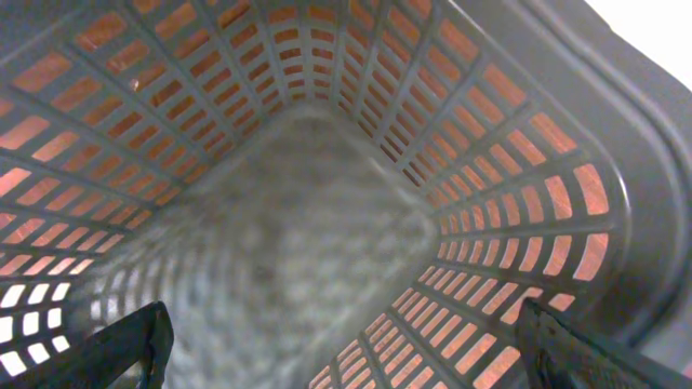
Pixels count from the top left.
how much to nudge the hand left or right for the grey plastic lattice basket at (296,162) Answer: left 5.7cm
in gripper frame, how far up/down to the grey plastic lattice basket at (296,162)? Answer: down 6.8cm
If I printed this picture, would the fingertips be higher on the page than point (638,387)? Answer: yes
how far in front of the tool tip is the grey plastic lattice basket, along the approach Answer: 29.9cm
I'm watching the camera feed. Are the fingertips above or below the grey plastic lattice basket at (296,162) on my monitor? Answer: below
